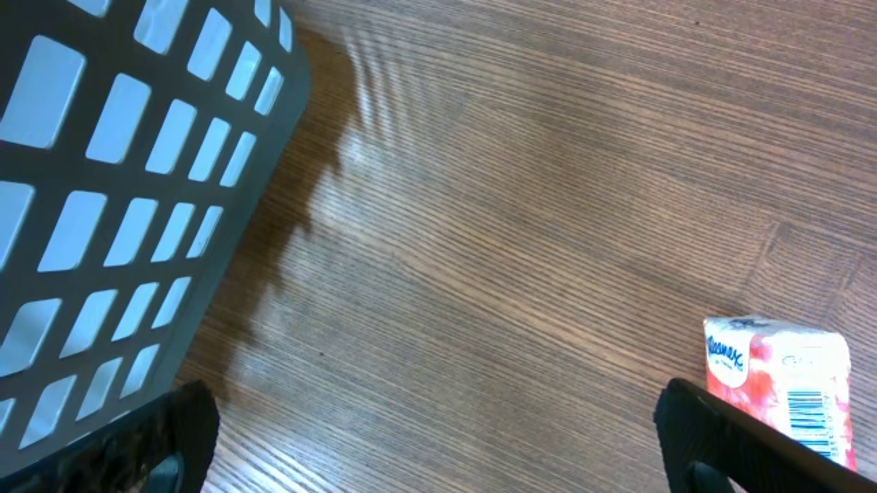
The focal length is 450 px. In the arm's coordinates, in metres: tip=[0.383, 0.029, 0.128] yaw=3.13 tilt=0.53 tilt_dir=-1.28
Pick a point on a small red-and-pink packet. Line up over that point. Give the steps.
Small red-and-pink packet: pixel (777, 362)
Spot straight below the gripper: (482, 326)
Gap right in the picture ≈ 0.113 m
Gap up in the picture ≈ -0.004 m
Picture right, in the arm's axes = (cos(yaw), sin(yaw)) = (cos(3.13), sin(3.13)) = (-1.000, 0.012)
Picture up, in the arm's axes = (-sin(yaw), cos(yaw)) = (-0.012, -1.000)
Move = gap right × picture right + gap up × picture up = 0.113 × (-1.000, 0.012) + (-0.004) × (-0.012, -1.000) = (-0.113, 0.005) m
New position = tip + move = (0.383, 0.029) + (-0.113, 0.005) = (0.270, 0.034) m
Distance to move = √((-0.113)² + 0.005²) = 0.113 m
Lined up already (within 0.02 m)? 0.113 ≥ 0.02, so no
